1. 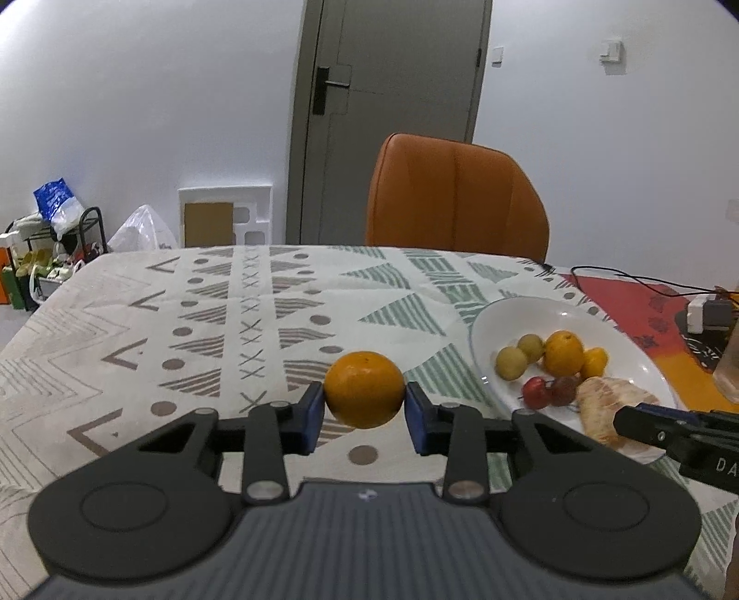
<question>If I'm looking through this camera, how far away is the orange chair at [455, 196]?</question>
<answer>73.8 cm</answer>
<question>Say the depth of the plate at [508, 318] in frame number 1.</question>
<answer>29.6 cm</answer>
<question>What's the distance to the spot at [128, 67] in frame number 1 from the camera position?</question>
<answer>98.3 cm</answer>
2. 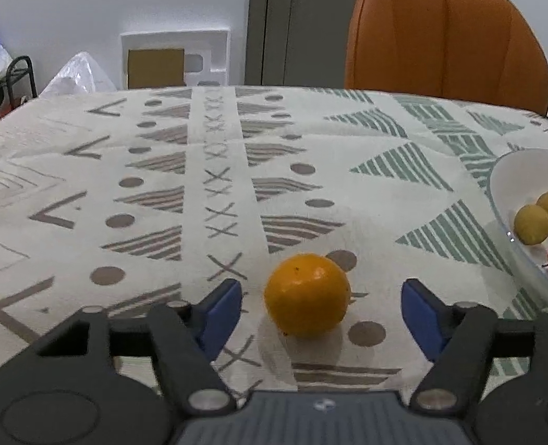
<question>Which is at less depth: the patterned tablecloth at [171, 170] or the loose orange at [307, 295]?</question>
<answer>The loose orange</answer>
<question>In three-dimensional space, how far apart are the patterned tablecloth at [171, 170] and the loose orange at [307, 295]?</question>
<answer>16.1 cm</answer>
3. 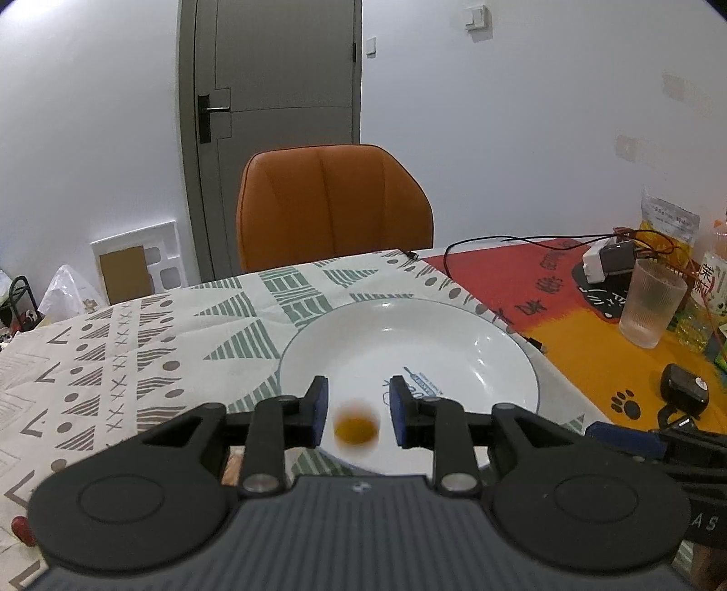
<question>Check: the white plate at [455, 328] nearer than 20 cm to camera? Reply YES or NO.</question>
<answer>NO</answer>
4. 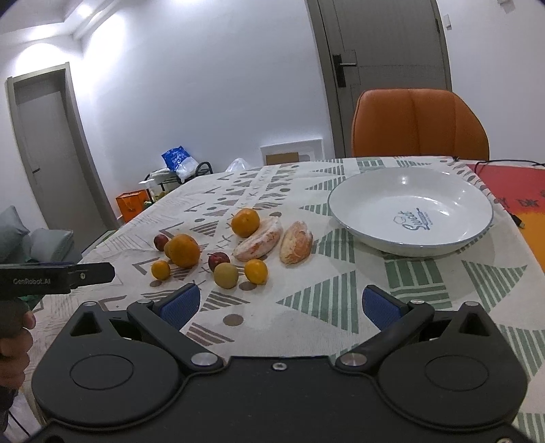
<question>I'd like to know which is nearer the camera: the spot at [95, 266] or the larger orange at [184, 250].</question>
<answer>The spot at [95, 266]</answer>
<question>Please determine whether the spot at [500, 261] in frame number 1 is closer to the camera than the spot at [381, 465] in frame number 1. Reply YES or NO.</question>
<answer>NO</answer>
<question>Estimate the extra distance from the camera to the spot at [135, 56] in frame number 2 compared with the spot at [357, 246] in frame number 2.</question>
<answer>118.9 cm</answer>
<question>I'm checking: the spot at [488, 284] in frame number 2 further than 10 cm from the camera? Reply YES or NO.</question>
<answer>YES</answer>
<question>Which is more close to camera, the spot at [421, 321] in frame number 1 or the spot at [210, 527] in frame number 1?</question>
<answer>The spot at [210, 527] in frame number 1</answer>
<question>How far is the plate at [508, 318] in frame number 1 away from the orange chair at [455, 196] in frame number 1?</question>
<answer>52.1 cm</answer>
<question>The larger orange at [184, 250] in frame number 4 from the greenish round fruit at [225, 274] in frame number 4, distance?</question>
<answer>7.7 cm</answer>
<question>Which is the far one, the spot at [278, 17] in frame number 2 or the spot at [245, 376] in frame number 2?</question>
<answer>The spot at [278, 17] in frame number 2</answer>
